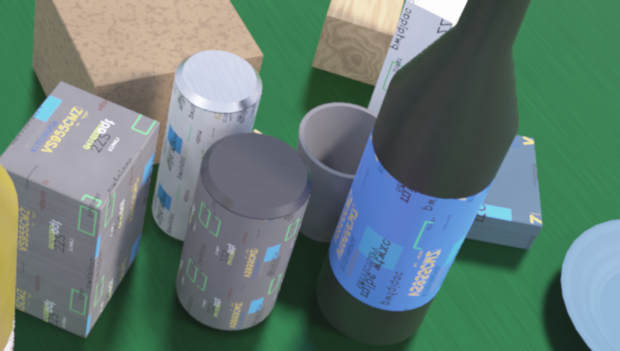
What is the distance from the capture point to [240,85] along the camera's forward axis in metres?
0.69

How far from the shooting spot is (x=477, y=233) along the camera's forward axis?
0.83 metres

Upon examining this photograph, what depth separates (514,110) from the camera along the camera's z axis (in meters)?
0.63

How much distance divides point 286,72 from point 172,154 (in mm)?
209

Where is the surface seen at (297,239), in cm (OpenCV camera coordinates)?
(-0.9, 4.4, 79.9)

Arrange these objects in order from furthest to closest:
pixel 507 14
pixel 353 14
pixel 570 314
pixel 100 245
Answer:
1. pixel 353 14
2. pixel 570 314
3. pixel 100 245
4. pixel 507 14

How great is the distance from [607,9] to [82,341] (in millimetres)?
591

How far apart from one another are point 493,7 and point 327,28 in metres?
0.33

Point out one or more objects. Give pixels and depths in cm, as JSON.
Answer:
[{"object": "box", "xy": [78, 203], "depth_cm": 62.2}]

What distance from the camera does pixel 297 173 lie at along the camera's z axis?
672mm

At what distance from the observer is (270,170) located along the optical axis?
26.36 inches

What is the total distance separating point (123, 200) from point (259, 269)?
3.58 inches

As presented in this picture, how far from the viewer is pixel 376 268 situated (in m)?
0.70

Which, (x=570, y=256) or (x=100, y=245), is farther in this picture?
(x=570, y=256)

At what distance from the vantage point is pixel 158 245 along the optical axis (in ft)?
2.53

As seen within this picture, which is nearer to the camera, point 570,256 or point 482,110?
point 482,110

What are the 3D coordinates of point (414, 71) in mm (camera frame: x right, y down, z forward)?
(56, -56, 623)

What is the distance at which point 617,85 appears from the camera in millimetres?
983
